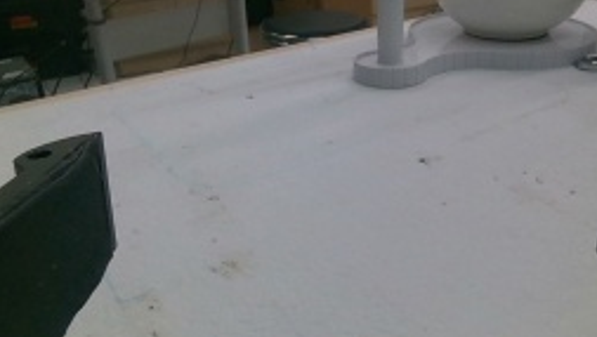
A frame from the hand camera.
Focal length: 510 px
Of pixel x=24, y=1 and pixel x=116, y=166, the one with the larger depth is pixel x=24, y=1.
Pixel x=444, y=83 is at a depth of 15.1 inches.
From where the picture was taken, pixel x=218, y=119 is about 13.5 inches away.
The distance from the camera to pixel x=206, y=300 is 7.5 inches.
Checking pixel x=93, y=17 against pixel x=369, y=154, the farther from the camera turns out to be pixel x=93, y=17.
